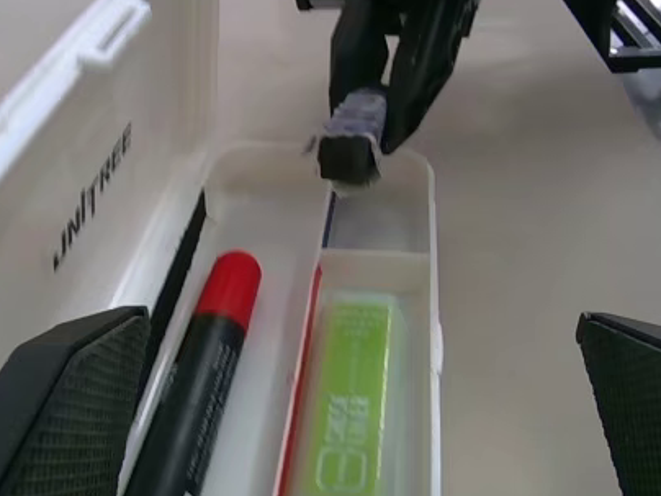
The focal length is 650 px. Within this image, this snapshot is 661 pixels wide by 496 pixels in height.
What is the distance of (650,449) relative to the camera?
3.17 inches

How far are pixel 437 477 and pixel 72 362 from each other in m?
0.106

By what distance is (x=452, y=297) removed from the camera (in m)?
0.203

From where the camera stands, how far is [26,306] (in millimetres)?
126

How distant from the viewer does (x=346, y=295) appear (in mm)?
186

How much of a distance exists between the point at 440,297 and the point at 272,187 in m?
0.075

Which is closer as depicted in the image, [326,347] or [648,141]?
[326,347]

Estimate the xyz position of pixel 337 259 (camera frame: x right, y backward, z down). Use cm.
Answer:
(0.2, -19.7, 0.4)

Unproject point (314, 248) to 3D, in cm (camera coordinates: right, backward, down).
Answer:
(-0.5, -21.7, 0.0)

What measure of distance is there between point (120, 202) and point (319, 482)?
88 millimetres

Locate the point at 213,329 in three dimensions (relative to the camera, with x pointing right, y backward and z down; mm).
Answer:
(-32, -176, 23)

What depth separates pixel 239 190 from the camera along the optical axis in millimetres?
237

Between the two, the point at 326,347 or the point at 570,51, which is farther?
the point at 570,51

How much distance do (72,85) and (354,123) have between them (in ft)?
0.381

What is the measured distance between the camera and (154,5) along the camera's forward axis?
0.500 feet

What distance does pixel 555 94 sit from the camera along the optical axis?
11.47 inches

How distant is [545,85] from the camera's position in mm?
296

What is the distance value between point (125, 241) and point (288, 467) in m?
0.077

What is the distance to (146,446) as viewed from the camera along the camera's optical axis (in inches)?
5.95

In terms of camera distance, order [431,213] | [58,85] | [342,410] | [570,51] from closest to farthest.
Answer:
1. [58,85]
2. [342,410]
3. [431,213]
4. [570,51]

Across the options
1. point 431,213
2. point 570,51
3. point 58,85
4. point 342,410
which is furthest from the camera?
point 570,51

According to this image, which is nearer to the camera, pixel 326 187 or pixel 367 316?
pixel 367 316

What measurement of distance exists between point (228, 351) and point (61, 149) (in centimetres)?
7.1
